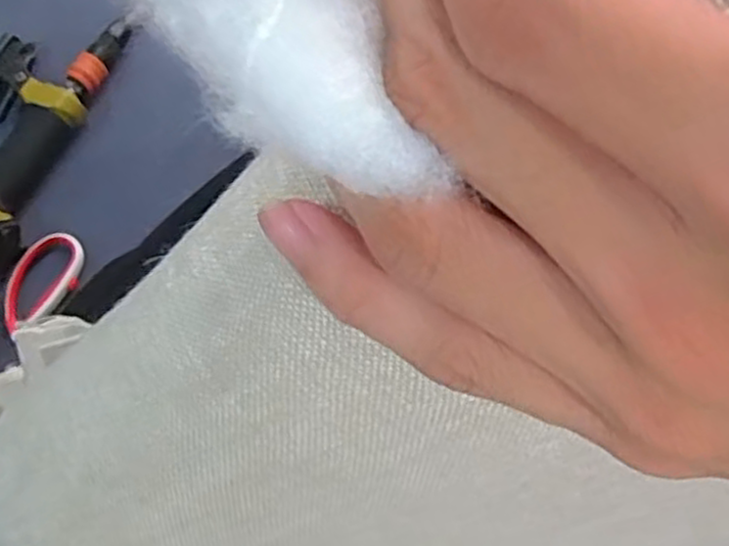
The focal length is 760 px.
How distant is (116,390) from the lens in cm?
18.6

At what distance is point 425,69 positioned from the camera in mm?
103

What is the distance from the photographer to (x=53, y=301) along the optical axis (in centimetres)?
59.9

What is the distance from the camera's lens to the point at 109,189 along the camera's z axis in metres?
0.644

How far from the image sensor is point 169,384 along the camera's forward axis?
17.0 centimetres

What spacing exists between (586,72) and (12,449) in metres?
0.214

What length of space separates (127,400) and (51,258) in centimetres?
48.9

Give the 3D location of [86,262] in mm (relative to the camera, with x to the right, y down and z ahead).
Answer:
(-233, -9, 621)

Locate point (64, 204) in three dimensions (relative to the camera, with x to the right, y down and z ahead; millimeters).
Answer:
(-255, -58, 631)

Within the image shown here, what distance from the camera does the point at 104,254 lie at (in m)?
0.629

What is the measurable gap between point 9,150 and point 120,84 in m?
0.112

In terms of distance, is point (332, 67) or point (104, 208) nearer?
point (332, 67)

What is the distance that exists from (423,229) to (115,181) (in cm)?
58.7

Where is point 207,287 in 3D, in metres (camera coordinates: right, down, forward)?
(-0.034, 0.003, 0.161)

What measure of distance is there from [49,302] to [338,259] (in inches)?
21.14

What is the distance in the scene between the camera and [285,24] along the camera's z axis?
10.0cm

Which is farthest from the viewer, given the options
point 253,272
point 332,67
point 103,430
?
point 103,430

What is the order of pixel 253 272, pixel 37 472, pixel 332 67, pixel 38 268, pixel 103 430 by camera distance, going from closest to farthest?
pixel 332 67
pixel 253 272
pixel 103 430
pixel 37 472
pixel 38 268

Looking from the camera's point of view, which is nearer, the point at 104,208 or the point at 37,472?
the point at 37,472

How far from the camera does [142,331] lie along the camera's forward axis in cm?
18.0

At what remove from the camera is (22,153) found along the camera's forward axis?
63.3cm

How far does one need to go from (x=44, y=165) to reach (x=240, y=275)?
21.78 inches

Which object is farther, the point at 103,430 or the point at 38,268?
the point at 38,268
